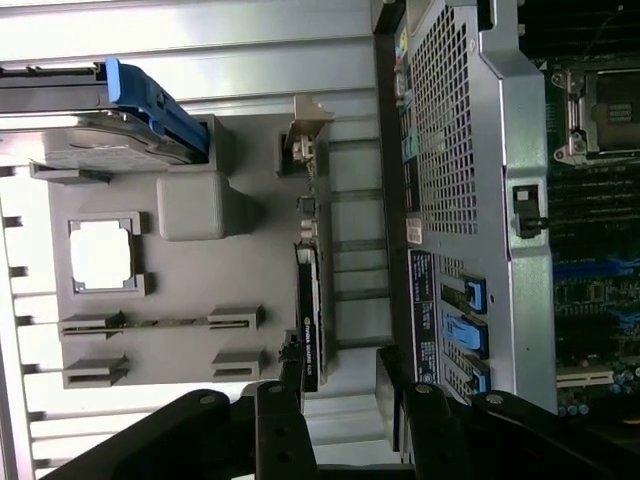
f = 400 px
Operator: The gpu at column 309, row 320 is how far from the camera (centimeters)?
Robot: About 24 cm.
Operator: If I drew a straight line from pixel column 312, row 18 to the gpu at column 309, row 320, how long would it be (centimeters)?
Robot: About 23 cm.
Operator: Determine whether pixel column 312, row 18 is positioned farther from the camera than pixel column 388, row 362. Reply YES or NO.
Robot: YES.
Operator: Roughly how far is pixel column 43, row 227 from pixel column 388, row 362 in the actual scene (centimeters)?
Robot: About 31 cm.
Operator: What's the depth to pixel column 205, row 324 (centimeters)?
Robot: About 29 cm.
